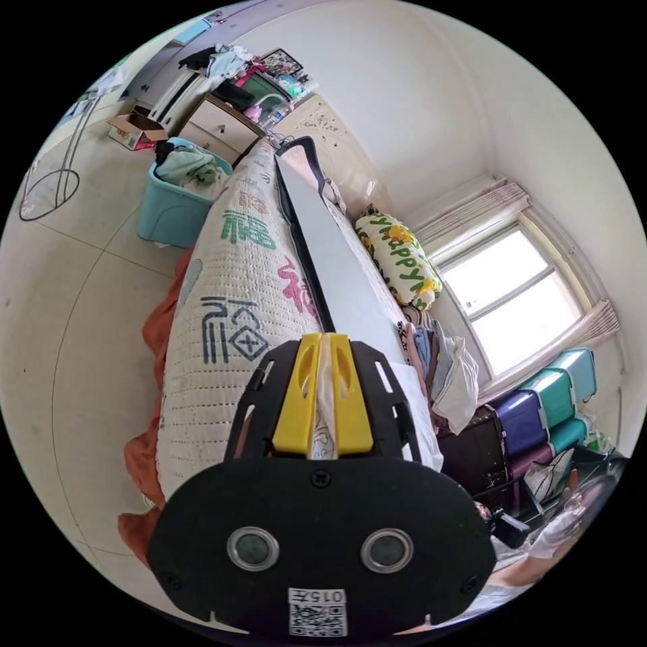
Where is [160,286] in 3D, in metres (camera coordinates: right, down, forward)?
(-0.561, -0.147, 0.482)

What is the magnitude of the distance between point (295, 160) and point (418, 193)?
77.71 inches

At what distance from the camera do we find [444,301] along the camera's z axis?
6.104ft

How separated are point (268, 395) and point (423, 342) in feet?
2.78

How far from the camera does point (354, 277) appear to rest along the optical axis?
0.61 meters

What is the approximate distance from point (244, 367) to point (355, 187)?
2.40 metres

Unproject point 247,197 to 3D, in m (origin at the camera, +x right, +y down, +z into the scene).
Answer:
(-0.176, -0.293, 0.336)

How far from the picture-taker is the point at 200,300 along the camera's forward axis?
6.80 inches

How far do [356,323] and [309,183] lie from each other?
4.323ft

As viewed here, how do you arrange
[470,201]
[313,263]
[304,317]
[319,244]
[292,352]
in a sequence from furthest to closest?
1. [470,201]
2. [319,244]
3. [313,263]
4. [304,317]
5. [292,352]

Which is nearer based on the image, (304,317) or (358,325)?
(304,317)

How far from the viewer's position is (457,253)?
201.3cm

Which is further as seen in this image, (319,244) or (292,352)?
(319,244)

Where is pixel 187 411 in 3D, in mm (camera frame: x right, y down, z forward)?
(-113, 66, 120)

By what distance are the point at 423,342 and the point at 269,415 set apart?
851mm

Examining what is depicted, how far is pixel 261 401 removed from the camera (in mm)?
75

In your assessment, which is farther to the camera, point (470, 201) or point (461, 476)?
point (470, 201)

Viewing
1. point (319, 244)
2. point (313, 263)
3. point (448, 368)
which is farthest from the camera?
point (448, 368)

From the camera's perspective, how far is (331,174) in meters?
1.61

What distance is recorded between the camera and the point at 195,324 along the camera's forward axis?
0.521 ft

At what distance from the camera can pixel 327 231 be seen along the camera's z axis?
64.5 centimetres

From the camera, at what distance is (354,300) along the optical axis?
18.53 inches

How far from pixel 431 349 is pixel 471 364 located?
25.9cm
